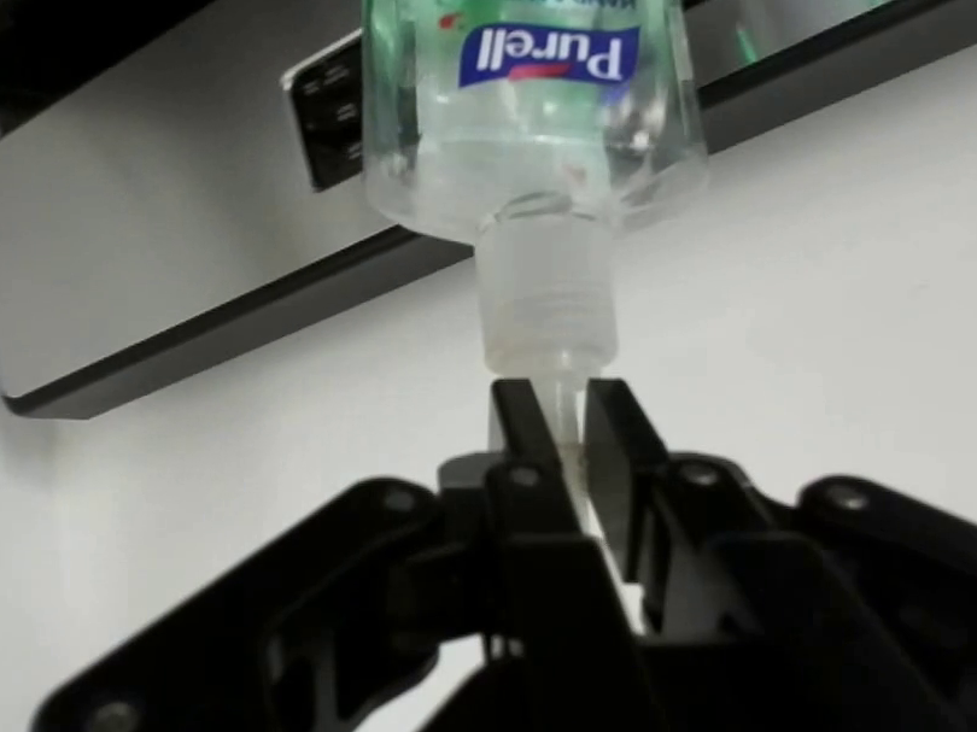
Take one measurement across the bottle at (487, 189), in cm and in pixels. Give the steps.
Physical span ≈ 7.1 cm
Endpoints: (367, 189), (695, 189)
Span in the image = 695 − 367 = 328 px
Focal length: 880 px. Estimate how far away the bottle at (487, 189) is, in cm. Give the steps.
Depth = focal length × physical span / span in the image = 880 × 7.1 / 328 = 19.0 cm
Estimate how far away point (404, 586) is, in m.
0.118
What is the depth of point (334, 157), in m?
0.439
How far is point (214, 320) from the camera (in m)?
0.472
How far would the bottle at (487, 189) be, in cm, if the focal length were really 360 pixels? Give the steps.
Depth = focal length × physical span / span in the image = 360 × 7.1 / 328 = 7.8 cm
